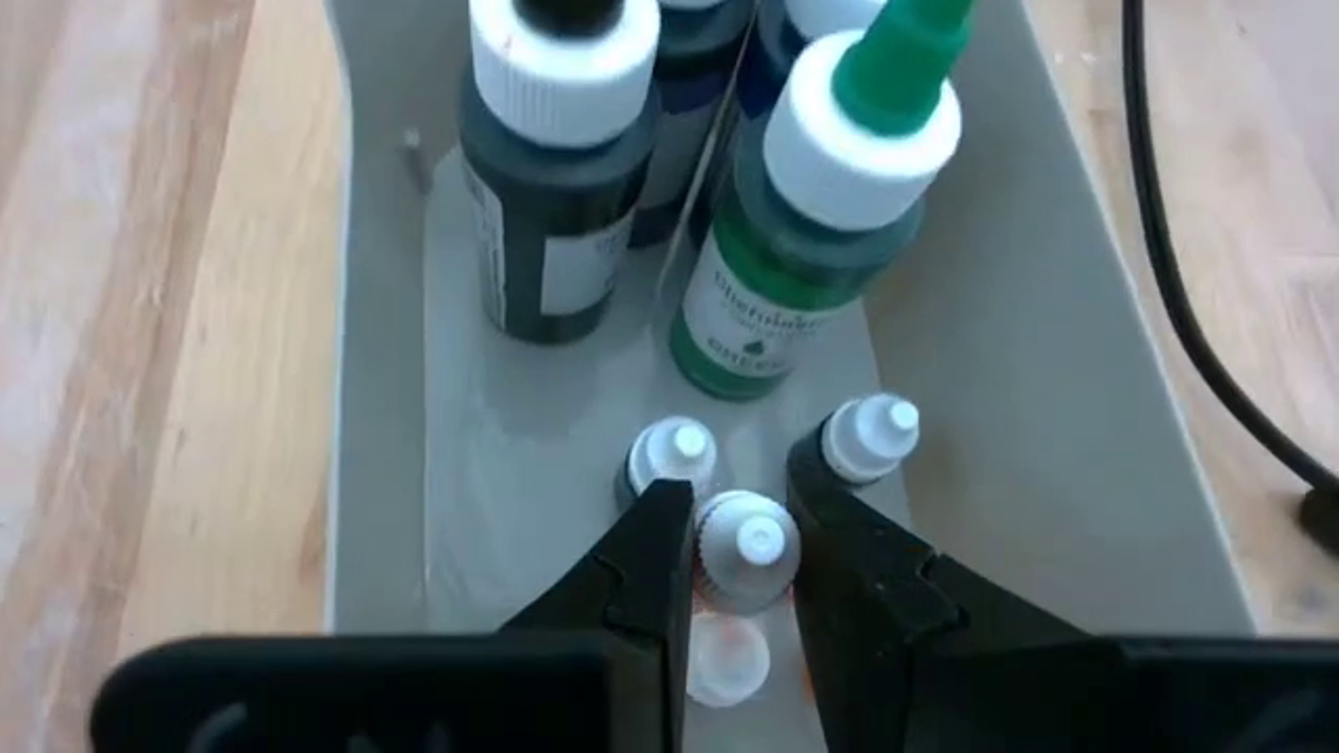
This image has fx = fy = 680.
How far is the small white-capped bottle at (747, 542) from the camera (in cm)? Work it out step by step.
Real span ≈ 1.7 cm
Edges: (747, 492), (747, 613)
Apparent span = 613 - 492 = 121 px
Depth = focal length · real span / apparent span = 680 · 1.7 / 121 = 9.6 cm
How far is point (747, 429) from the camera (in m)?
0.18
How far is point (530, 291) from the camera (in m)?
0.15
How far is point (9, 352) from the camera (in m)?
0.16
